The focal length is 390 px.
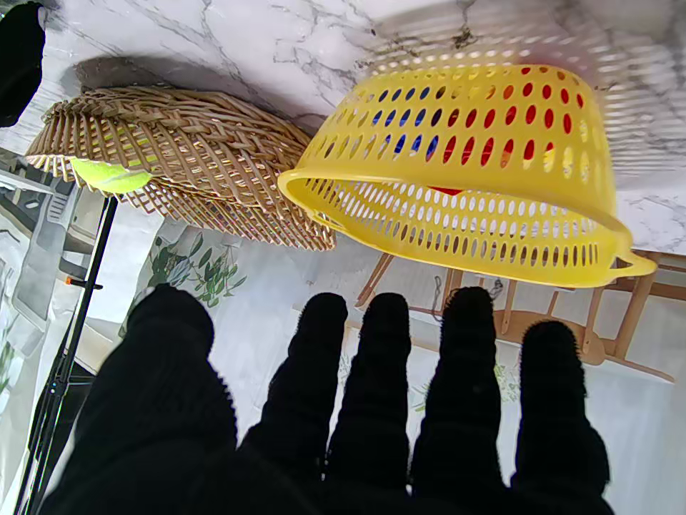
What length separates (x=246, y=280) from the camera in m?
0.916

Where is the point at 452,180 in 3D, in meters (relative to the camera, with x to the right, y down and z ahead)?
(0.038, -0.026, 0.135)

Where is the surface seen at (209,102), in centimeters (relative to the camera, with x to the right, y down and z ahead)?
(-9.2, -10.6, 27.5)

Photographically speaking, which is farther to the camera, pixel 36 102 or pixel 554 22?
pixel 36 102

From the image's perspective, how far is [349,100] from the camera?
0.190 meters

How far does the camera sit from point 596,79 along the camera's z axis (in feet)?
0.536

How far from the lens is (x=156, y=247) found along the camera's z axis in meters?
1.135

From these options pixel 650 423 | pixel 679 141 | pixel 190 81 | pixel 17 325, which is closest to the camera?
pixel 679 141

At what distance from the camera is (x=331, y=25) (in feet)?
0.593

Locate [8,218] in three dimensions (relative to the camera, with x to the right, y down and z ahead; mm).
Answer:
(-1650, -190, 1971)

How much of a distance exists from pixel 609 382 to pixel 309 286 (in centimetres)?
55.5

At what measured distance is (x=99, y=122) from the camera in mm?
280

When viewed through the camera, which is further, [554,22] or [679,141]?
[679,141]

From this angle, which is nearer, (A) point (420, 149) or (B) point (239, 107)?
(A) point (420, 149)

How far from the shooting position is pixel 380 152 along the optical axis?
0.513 feet

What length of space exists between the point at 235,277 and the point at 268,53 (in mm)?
765

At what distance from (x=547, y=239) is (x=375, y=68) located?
0.152 meters

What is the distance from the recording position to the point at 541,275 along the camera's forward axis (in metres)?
0.251

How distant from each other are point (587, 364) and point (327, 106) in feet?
1.812

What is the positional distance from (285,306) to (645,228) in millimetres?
662

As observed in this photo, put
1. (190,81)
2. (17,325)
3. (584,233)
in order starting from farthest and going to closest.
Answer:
(17,325) → (190,81) → (584,233)

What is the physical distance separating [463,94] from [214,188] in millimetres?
164

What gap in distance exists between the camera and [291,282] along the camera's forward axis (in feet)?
2.790
